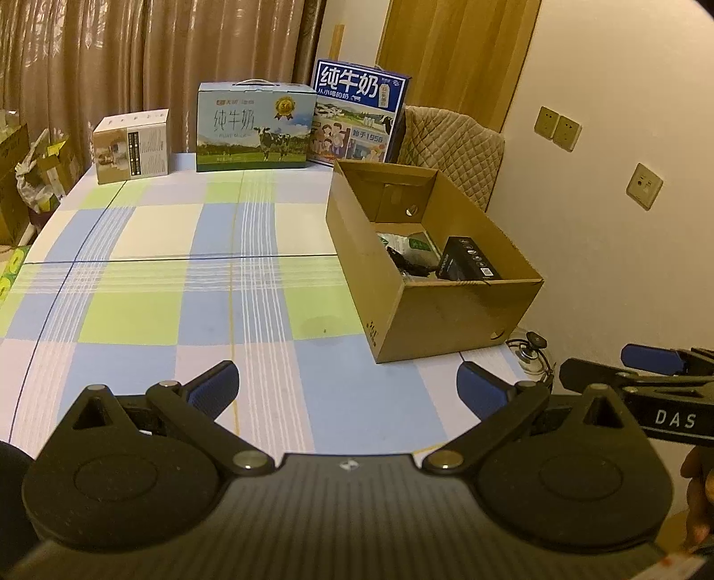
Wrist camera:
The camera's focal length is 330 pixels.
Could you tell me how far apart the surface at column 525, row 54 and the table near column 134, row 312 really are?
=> 124.2 centimeters
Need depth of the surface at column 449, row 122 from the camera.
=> 87.5 centimeters
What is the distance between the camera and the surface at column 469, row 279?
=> 46.2 centimeters
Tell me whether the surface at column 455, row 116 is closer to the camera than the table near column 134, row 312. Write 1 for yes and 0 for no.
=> 0
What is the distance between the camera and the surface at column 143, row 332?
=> 36.3 centimeters
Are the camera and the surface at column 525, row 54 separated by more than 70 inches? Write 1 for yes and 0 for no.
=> 0
